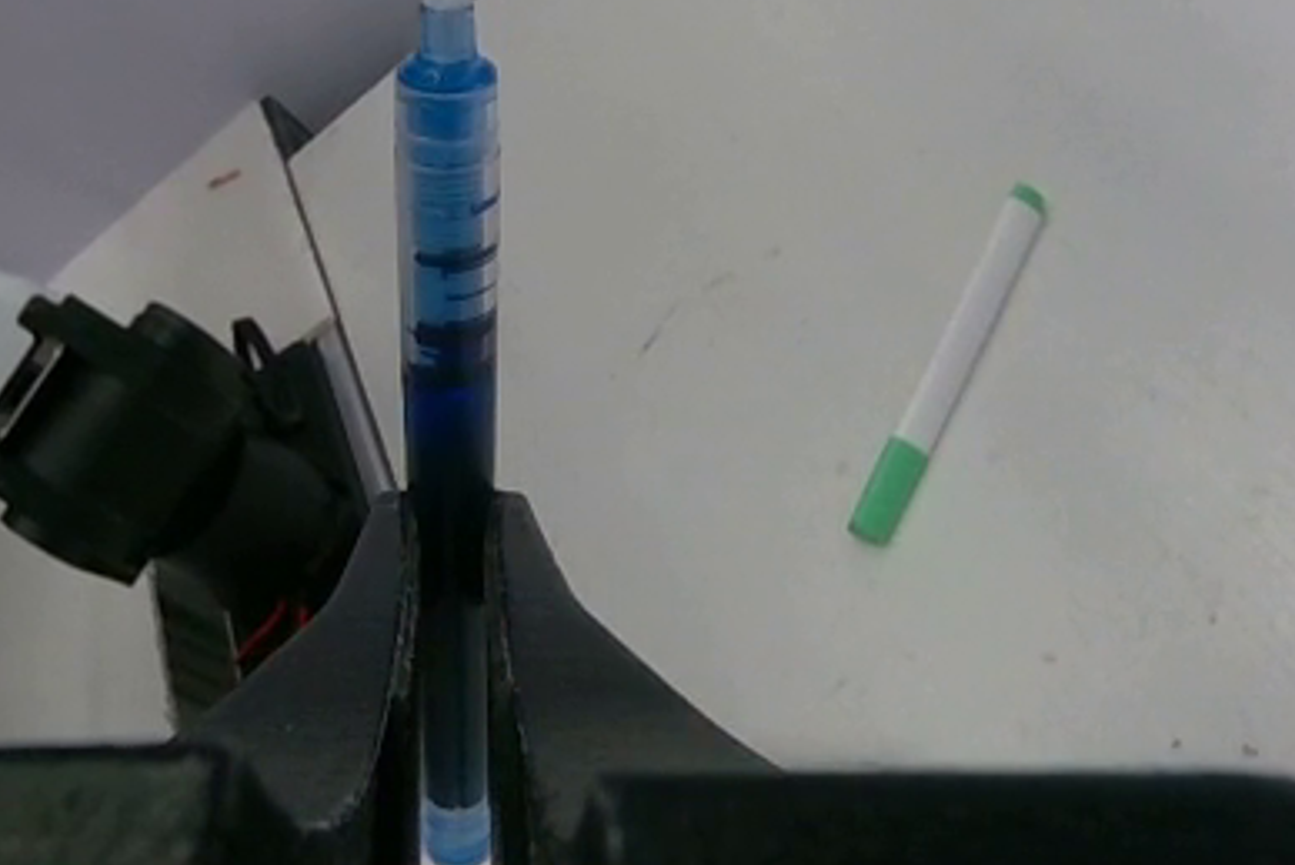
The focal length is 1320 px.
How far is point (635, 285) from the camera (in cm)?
49.6
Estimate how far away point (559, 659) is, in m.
0.099
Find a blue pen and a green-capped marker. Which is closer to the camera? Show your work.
Blue pen: at (448, 288), depth ≈ 12.3 cm
Green-capped marker: at (949, 362), depth ≈ 39.6 cm
Compare the depths: 12.3 < 39.6
Answer: blue pen
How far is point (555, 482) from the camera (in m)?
0.471
